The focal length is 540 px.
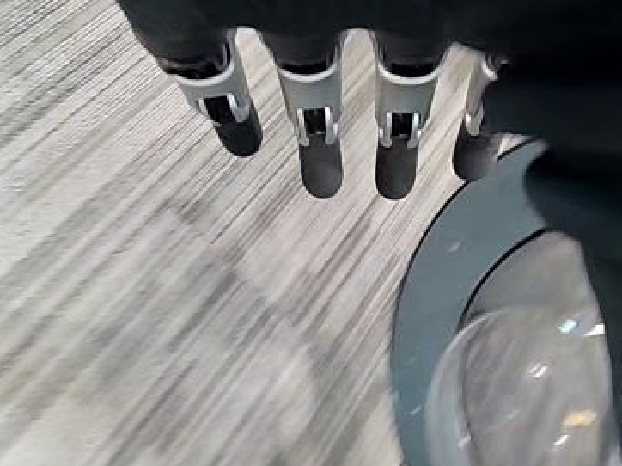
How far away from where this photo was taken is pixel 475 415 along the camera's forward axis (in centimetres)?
44.7

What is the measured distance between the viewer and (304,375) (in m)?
0.698

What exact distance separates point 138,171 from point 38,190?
9.8cm

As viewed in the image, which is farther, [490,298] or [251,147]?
[490,298]

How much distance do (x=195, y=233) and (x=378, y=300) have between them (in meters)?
0.285

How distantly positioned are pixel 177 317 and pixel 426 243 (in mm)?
297

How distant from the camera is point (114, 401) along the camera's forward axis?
1.891ft

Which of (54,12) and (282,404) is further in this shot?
(282,404)

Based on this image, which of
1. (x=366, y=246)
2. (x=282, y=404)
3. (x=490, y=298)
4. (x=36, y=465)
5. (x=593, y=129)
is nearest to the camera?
(x=593, y=129)

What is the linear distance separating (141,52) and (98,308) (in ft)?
0.933

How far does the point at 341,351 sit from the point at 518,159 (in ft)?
1.301

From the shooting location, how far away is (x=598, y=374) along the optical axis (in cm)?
36.6

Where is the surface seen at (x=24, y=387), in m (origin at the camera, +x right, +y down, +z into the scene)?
(-0.269, 0.149, 0.538)

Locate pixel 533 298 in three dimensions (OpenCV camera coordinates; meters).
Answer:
(0.171, 0.050, 0.398)

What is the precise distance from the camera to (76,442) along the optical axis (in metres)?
0.553

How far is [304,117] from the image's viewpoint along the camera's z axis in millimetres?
161

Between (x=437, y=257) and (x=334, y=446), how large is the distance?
357 mm

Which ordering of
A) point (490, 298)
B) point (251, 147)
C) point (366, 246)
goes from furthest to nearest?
point (366, 246) > point (490, 298) > point (251, 147)

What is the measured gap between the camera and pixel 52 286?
56.4cm

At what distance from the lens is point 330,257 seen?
746mm

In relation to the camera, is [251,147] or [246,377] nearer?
[251,147]

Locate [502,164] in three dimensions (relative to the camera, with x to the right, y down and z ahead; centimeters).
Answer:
(16.0, -5.7, 44.5)

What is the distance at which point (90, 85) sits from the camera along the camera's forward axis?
2.007 ft
